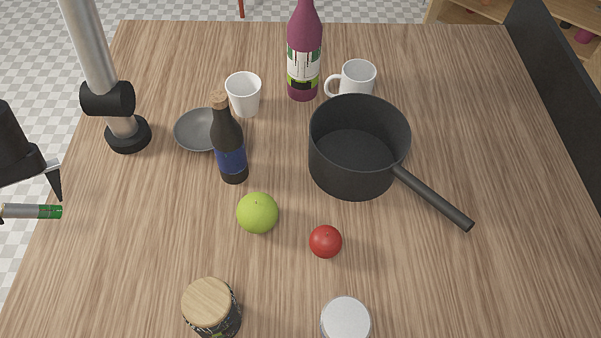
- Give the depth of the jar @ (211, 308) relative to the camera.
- 53.0 centimeters
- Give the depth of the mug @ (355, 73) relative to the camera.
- 89.9 centimeters
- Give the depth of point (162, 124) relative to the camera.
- 88.2 centimeters
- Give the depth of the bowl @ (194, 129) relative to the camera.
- 87.0 centimeters
